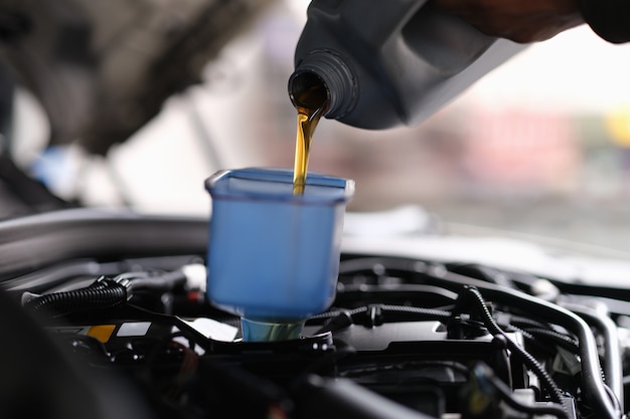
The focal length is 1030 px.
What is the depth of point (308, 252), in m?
0.645
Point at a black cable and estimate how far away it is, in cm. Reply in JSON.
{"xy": [515, 347], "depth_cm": 72.2}
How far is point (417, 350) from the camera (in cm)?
73.2
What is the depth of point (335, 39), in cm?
78.9
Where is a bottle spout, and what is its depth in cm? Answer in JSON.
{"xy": [323, 84], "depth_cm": 77.0}
